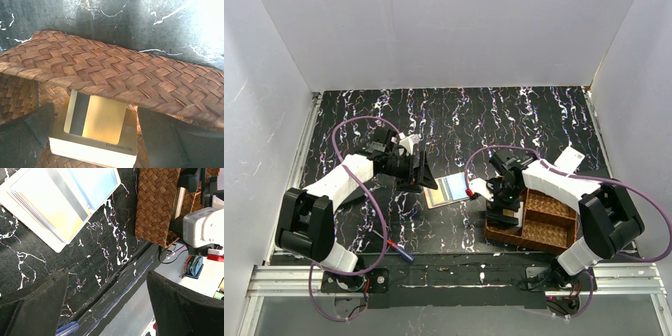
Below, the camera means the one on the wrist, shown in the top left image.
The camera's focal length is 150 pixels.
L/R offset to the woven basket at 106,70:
13 millimeters right
